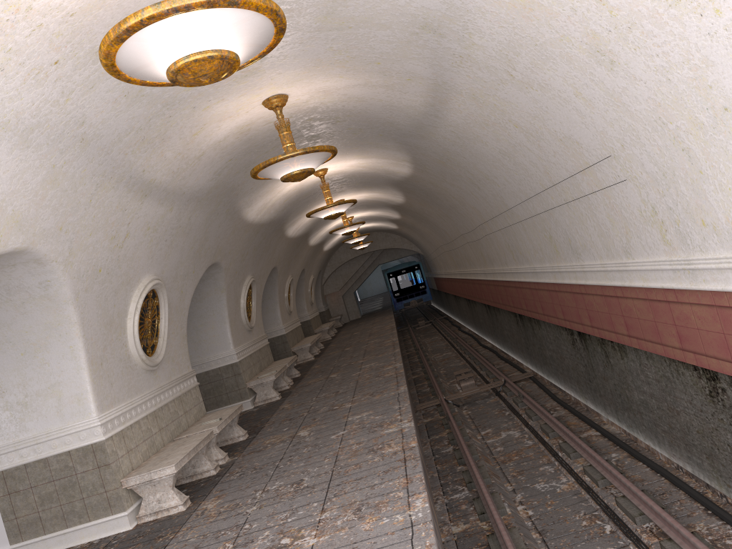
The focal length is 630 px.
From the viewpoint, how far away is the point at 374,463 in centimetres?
633

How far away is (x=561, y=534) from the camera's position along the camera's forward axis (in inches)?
243

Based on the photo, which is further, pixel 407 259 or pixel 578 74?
pixel 407 259

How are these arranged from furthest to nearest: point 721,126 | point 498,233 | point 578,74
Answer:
1. point 498,233
2. point 578,74
3. point 721,126

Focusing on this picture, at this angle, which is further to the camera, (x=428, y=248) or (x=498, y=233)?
(x=428, y=248)

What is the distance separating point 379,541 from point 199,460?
166 inches

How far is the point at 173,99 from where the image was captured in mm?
5818

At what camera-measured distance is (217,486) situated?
7.31 meters

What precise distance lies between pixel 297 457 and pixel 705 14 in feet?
20.0

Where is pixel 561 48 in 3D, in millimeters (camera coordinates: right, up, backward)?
(1381, 1593, -4478)

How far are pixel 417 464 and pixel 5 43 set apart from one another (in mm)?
4607

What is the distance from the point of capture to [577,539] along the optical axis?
598 cm

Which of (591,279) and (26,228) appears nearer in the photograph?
(26,228)

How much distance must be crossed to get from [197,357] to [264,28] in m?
10.2

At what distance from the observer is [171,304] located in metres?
9.28

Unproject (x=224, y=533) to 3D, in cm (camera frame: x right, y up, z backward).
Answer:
(-125, -229, -559)

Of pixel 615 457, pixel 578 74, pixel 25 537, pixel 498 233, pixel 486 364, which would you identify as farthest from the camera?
pixel 486 364

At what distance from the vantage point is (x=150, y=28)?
9.98 ft

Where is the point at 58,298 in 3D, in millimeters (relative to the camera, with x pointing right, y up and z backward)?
(-3019, -235, -6220)

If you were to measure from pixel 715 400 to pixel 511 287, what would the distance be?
22.8 ft

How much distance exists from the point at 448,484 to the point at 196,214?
16.5 feet

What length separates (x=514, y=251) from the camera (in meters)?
10.9

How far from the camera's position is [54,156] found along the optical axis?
5.04m
